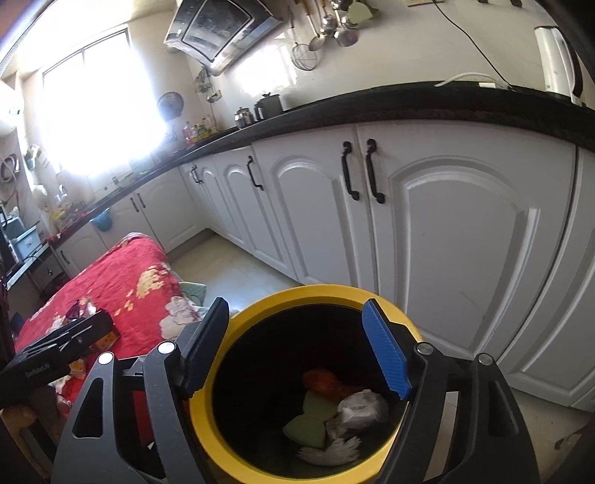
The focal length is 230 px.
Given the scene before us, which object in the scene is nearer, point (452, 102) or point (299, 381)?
point (452, 102)

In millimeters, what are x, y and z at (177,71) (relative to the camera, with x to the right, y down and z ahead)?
(-1252, -1828, 1642)

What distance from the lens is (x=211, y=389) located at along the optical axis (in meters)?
0.227

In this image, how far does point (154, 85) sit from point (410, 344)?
8.784 ft

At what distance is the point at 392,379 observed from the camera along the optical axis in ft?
0.235

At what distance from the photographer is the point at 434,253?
0.386 metres

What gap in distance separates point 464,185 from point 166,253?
6.325 feet

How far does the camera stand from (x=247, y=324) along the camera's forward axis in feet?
1.003

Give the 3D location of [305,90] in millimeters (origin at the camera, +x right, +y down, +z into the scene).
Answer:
(52, -823, 1023)

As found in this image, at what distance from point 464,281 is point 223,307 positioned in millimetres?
441

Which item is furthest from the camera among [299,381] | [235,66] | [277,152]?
[235,66]

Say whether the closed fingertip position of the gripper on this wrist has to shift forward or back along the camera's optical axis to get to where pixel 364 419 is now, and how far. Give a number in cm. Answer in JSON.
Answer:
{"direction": "forward", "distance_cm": 9.9}

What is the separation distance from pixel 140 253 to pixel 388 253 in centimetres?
58.9

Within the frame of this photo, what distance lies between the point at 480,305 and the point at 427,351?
0.431 m

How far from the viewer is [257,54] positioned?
1.058 m

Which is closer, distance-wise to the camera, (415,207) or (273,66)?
(415,207)

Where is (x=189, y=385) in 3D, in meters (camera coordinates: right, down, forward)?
(-0.038, 0.051, 0.064)

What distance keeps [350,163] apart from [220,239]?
4.926 ft

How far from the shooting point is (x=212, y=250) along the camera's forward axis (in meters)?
1.651

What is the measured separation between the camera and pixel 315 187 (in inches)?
22.09

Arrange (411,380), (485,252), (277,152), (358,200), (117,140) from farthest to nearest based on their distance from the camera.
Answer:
1. (117,140)
2. (277,152)
3. (358,200)
4. (485,252)
5. (411,380)

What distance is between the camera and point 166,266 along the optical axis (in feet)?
1.400

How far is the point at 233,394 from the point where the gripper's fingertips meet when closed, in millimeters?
240

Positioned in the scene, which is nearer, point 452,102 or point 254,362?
point 452,102

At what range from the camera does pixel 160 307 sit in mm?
277

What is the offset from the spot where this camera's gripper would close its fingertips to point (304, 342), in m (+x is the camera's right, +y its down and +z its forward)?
(0.013, 0.126, 0.224)

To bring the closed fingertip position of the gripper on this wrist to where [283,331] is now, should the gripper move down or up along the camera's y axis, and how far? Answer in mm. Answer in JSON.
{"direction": "down", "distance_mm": 97}
